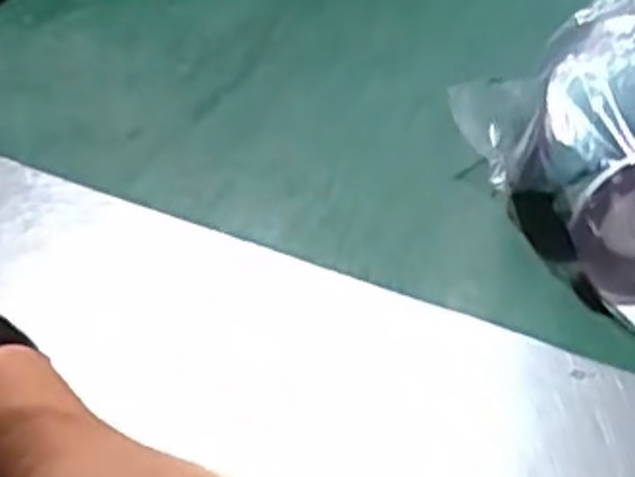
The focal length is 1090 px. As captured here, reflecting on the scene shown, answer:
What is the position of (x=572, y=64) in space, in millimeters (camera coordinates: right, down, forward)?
(151, -103, 633)

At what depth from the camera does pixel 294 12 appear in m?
0.80

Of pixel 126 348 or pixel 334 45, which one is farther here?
pixel 334 45

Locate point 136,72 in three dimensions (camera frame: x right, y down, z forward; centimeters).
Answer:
(-11.9, -11.0, 74.2)

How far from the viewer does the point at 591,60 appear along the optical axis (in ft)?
2.10

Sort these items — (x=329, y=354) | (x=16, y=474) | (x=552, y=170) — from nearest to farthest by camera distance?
(x=16, y=474)
(x=329, y=354)
(x=552, y=170)

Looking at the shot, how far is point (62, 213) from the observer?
1.889 feet

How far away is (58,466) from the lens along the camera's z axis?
1.072 feet

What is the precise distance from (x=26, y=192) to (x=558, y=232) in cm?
28.8

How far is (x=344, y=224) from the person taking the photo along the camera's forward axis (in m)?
0.63

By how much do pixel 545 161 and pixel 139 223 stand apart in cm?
22.5

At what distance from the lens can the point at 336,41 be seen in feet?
2.53

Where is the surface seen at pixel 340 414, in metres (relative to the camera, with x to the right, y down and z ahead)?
(0.012, 0.086, 0.539)

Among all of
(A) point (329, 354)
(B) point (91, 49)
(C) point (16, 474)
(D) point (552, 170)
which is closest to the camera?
(C) point (16, 474)

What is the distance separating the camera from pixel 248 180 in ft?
2.17

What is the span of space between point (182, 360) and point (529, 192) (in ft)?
0.71

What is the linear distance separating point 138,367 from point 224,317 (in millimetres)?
53

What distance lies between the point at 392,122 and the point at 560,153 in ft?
0.51

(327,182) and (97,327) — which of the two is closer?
(97,327)

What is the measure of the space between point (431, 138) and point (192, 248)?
21.4 cm

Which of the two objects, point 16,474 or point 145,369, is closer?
point 16,474

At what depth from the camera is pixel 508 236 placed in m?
0.63

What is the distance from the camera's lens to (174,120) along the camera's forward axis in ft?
2.29
